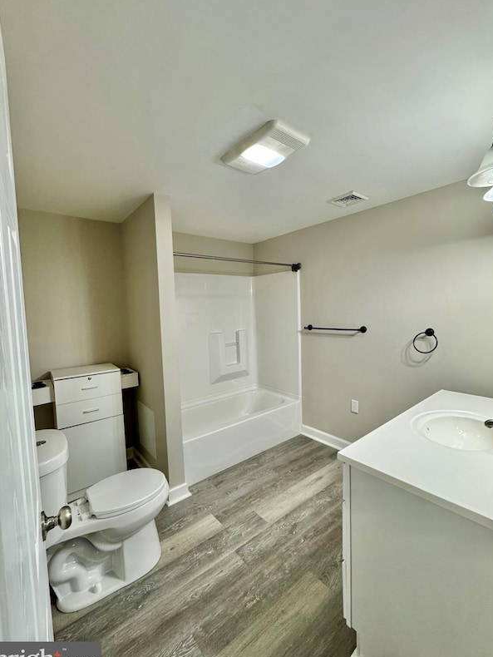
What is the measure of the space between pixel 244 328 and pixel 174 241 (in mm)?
1291

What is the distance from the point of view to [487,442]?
1.39 m

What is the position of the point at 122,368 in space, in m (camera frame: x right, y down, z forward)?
(-1.14, 0.37, 2.62)

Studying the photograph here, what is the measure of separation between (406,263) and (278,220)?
117 centimetres

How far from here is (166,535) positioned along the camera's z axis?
1798 millimetres

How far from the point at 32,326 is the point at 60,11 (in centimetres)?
213

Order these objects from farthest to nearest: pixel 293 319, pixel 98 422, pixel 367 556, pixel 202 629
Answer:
pixel 293 319, pixel 98 422, pixel 202 629, pixel 367 556

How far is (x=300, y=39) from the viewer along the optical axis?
854 millimetres

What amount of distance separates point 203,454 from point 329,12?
2.51 m

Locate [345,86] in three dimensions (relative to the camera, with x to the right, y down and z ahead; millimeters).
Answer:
(376, -915, 1038)

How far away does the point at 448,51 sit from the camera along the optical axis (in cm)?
90

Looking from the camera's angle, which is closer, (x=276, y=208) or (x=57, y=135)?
(x=57, y=135)

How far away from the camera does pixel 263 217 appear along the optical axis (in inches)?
98.7

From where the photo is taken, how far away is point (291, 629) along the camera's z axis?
1253 mm

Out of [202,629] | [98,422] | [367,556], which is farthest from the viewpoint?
[98,422]

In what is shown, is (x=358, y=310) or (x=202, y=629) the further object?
(x=358, y=310)

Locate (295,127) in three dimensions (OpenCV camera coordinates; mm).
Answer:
(225, -914, 1253)

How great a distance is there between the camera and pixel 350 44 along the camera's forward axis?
34.3 inches

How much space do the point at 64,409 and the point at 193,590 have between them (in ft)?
4.76

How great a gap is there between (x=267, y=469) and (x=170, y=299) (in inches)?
64.7

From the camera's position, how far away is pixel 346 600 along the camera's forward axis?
3.77 feet

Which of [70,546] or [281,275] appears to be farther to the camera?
[281,275]

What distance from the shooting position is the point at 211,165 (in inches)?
62.5
